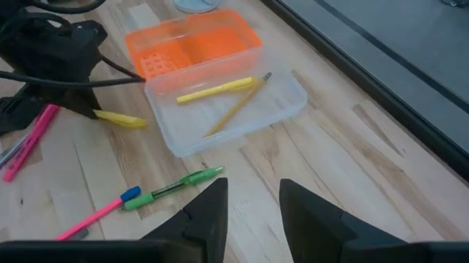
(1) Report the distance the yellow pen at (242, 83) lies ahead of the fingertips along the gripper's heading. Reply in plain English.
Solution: Still 0.331 m.
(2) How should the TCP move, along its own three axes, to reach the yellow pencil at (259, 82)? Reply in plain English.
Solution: Should be 0.037 m to the right, 0.001 m up and 0.343 m forward.
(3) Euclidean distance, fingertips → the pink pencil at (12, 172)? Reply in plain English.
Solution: It's 0.374 m.
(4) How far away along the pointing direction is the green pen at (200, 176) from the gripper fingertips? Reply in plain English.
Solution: About 0.206 m along the axis.
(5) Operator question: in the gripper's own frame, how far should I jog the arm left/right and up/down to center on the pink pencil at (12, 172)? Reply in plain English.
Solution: In the gripper frame, pointing the fingers straight at the pink pencil at (12, 172) calls for a shift of 0.298 m to the left and 0.097 m down.
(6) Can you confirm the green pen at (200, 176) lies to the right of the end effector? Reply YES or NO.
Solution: NO
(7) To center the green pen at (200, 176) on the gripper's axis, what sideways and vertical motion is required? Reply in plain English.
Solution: Aligning the claw with the green pen at (200, 176) in the gripper frame takes 0.050 m to the left and 0.103 m down.
